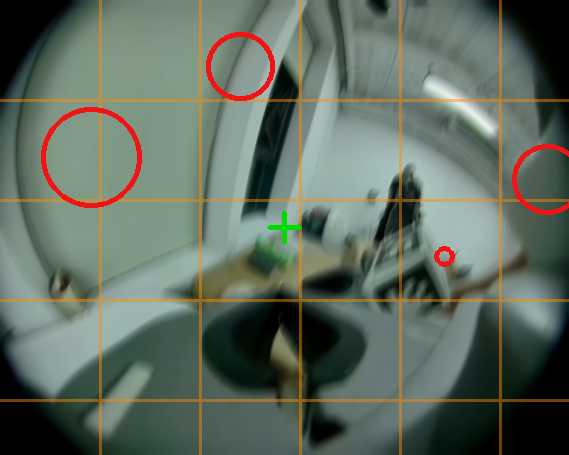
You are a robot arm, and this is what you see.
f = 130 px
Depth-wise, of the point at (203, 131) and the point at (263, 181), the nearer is the point at (203, 131).
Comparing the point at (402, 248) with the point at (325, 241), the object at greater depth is the point at (325, 241).
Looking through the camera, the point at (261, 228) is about 1201 millimetres away.
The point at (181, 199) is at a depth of 536 millimetres.
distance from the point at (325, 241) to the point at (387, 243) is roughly 2238 millimetres
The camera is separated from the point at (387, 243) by 134 millimetres.
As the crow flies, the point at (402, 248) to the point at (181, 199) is 739 millimetres.
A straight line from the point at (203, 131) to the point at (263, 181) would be 938 millimetres long.
